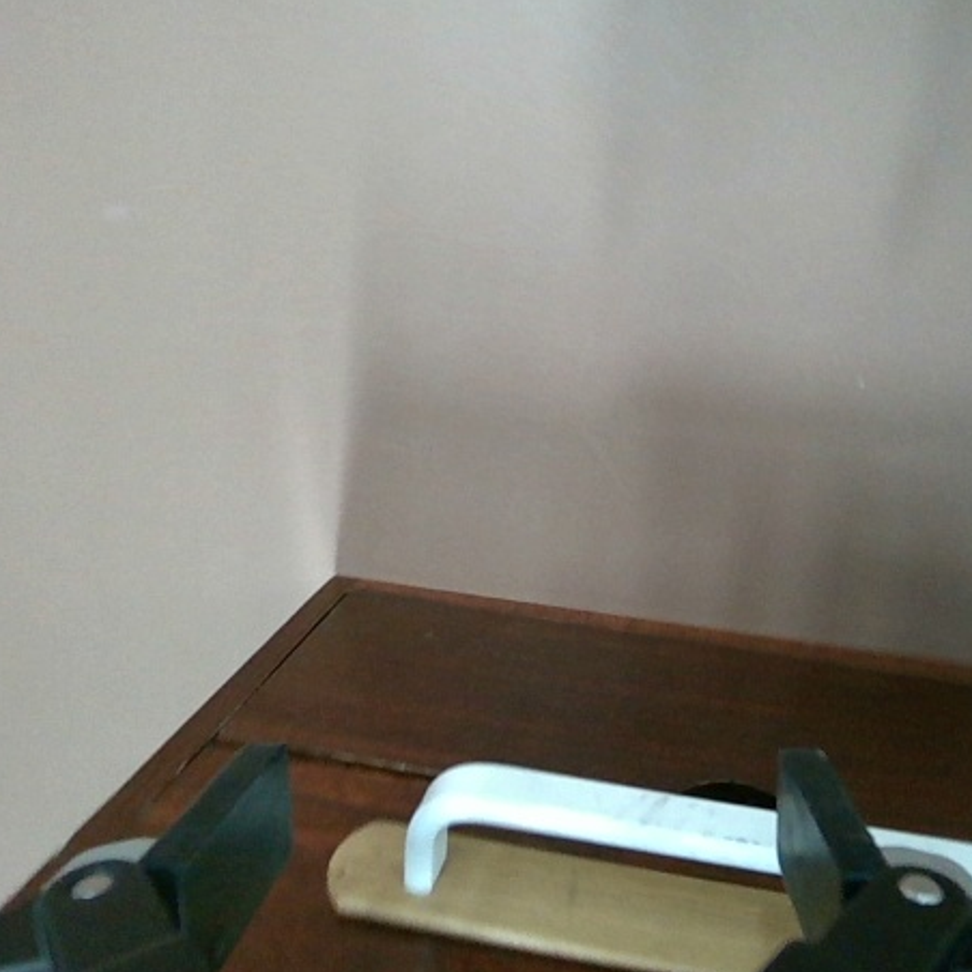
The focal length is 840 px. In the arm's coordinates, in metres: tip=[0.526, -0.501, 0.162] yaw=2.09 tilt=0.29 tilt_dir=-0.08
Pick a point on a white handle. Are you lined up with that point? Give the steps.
White handle: pixel (523, 801)
Spot straight below the gripper: (630, 495)
Offset right in the image: about -0.008 m
Offset up in the image: about -0.020 m
Image right, in the arm's axes = (cos(yaw), sin(yaw)) = (cos(2.09), sin(2.09)) = (-0.496, 0.868)
Image up, in the arm's axes = (-sin(yaw), cos(yaw)) = (-0.868, -0.496)
Move = offset right * image right + offset up * image up = -0.008 * (-0.496, 0.868) + (-0.020) * (-0.868, -0.496) = (0.021, 0.003) m
New position = tip + move = (0.526, -0.501) + (0.021, 0.003) = (0.547, -0.498) m
Length of the move = sqrt(0.021^2 + 0.003^2) = 0.021 m
Lined up (within 0.02 m)? 0.021 >= 0.02, so no
